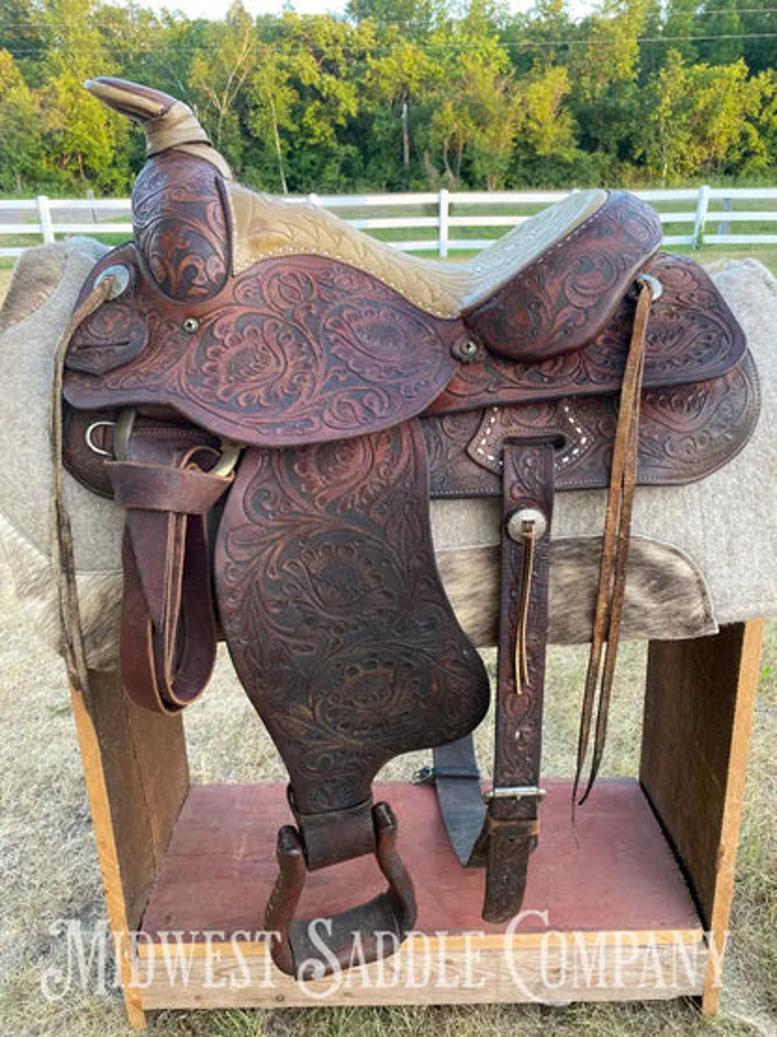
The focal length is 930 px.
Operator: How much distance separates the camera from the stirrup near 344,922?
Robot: 90.4 cm, roughly.
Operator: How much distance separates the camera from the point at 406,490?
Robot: 78.3 cm, roughly.
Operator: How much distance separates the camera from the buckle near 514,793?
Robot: 85.0 cm, roughly.
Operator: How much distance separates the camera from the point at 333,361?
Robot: 78.6 cm, roughly.
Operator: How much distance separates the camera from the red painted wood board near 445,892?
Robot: 108.8 cm, roughly.
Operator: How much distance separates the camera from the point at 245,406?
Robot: 76.5 cm, roughly.
